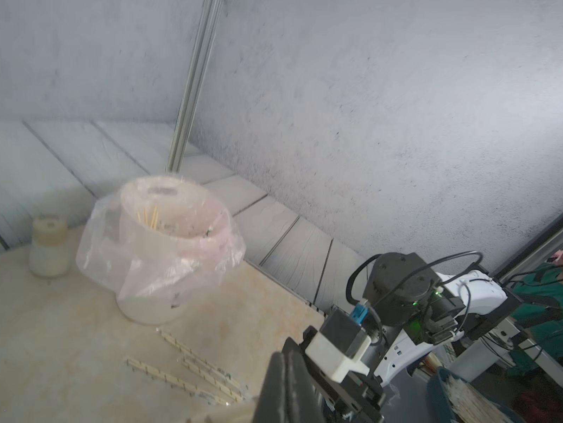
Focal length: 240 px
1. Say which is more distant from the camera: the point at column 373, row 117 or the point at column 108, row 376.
That's the point at column 373, row 117.
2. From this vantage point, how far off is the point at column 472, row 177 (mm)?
Somewhere near 595 mm.
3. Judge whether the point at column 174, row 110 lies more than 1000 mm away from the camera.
No
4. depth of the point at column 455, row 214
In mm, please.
Around 629 mm.
